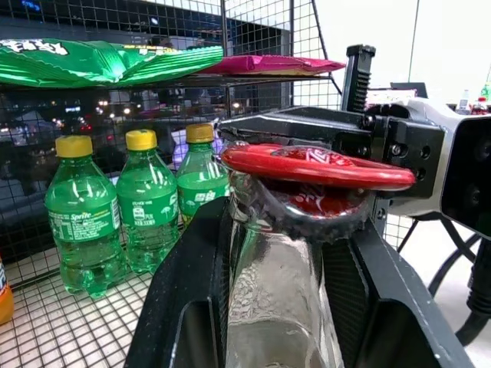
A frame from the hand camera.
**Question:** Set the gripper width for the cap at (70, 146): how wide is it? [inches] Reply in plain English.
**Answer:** A gripper closing on the cap at (70, 146) needs an opening of about 0.7 inches.

